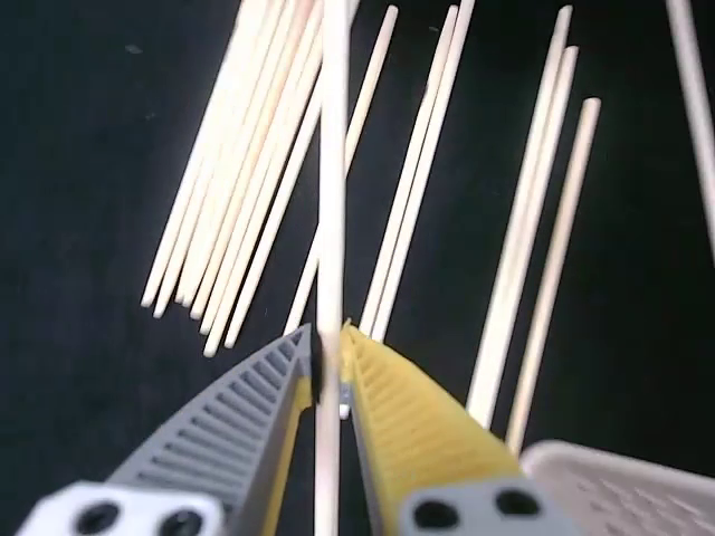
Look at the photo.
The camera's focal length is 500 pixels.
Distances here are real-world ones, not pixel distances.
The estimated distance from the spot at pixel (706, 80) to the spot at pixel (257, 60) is two hundred three millimetres.
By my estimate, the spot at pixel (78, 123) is two hundred thirty-one millimetres from the camera.
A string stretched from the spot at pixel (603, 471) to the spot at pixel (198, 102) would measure two hundred fifty-two millimetres.
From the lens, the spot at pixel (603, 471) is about two hundred thirty-five millimetres away.
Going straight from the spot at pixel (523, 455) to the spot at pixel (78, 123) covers two hundred sixty-three millimetres.
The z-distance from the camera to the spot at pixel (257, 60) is two hundred twenty-seven millimetres.
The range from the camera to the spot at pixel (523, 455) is two hundred fifty millimetres.
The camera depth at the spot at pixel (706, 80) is two hundred twenty-eight millimetres.
